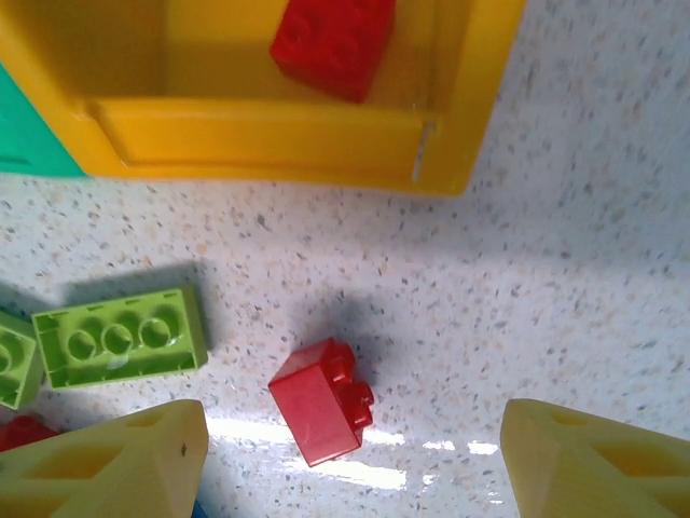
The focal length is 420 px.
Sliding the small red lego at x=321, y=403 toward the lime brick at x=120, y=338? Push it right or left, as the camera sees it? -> Left
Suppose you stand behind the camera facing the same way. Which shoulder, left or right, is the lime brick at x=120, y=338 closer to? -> Left
